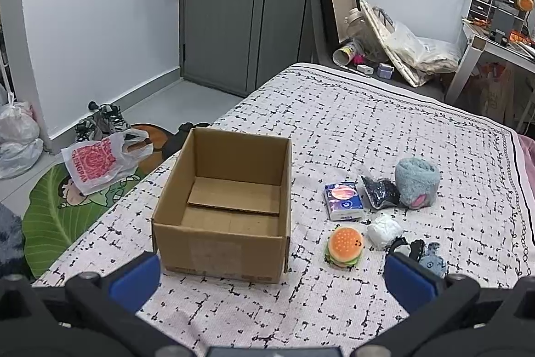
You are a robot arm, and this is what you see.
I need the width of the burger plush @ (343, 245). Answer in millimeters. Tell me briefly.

The burger plush @ (343, 245) measures 49 mm across.

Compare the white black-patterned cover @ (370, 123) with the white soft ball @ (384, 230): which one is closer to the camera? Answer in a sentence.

Of the white black-patterned cover @ (370, 123) and the white soft ball @ (384, 230), the lower depth value goes to the white soft ball.

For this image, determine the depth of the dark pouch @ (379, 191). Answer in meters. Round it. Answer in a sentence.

The dark pouch @ (379, 191) has a depth from the camera of 0.54 m.

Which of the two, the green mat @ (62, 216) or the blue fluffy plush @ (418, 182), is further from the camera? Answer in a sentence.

Between the green mat @ (62, 216) and the blue fluffy plush @ (418, 182), the one lying at greater depth is the green mat.

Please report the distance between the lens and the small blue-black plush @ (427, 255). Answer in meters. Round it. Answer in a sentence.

In this image, the depth of the small blue-black plush @ (427, 255) is roughly 0.45 m.

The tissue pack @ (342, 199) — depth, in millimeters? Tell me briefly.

The depth of the tissue pack @ (342, 199) is 533 mm.

